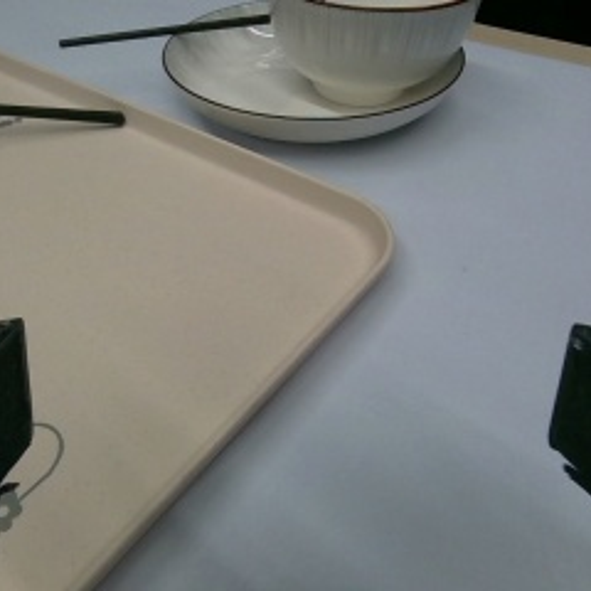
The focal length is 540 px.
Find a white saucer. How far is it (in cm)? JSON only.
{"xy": [227, 67], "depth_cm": 35.0}
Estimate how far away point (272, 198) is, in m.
0.263
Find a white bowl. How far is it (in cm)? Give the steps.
Position in the image: (365, 45)
Edges: (286, 52), (454, 52)
Size in the image = 454 - 286 = 168 px
Actual size ≈ 8.9 cm
Distance from the camera = focal length × actual size / size in the image = 540 × 8.9 / 168 = 28.6 cm
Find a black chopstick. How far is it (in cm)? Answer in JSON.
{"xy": [183, 28], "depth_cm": 34.0}
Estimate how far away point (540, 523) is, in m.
0.157
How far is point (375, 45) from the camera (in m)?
0.268
